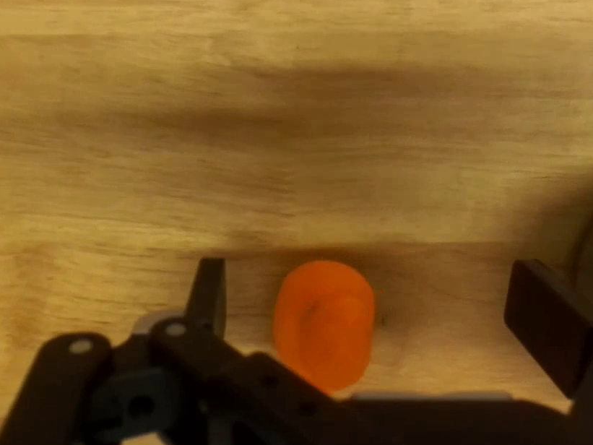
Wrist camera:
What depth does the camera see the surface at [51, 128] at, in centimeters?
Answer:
19.1 cm.
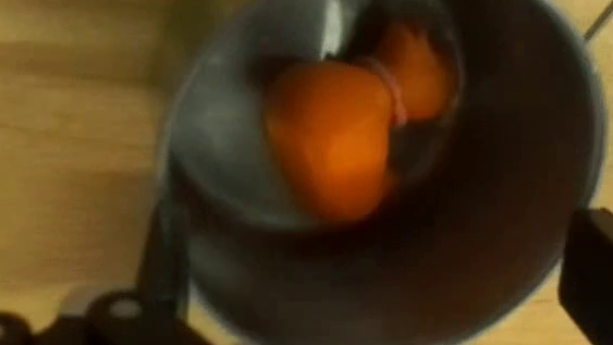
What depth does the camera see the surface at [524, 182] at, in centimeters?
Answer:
20.2 cm.
